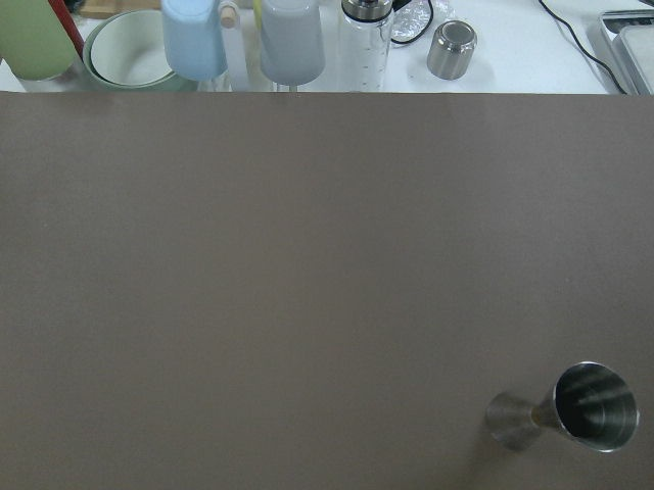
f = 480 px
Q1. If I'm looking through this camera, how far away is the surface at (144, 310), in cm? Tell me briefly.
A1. Estimated at 39.1 cm.

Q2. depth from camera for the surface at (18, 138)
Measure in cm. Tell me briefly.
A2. Estimated at 45.9 cm.

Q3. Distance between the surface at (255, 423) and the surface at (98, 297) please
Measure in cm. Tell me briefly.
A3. The distance is about 16.8 cm.

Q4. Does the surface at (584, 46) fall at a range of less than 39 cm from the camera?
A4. No.

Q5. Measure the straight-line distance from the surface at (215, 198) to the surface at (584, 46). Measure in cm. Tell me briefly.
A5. The distance is about 59.1 cm.

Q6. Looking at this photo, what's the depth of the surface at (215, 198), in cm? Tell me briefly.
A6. Roughly 43.8 cm.

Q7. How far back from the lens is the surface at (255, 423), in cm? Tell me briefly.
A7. Approximately 35.7 cm.

